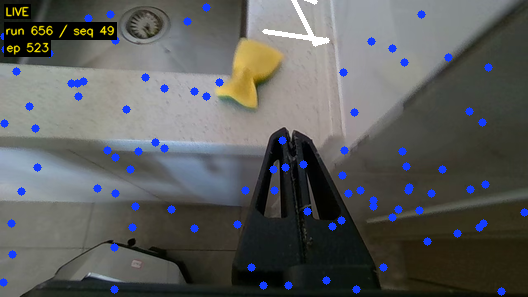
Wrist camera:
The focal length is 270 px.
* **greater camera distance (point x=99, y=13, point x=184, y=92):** Point x=99, y=13
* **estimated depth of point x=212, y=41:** 0.67 meters
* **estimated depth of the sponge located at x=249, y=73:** 0.34 meters
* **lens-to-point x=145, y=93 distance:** 0.35 meters
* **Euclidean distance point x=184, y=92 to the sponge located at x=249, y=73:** 0.09 meters
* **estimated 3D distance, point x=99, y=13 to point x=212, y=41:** 0.30 meters
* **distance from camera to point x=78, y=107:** 0.33 meters
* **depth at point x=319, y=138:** 0.33 meters
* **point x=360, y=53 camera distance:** 0.30 meters
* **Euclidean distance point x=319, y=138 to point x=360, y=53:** 0.11 meters
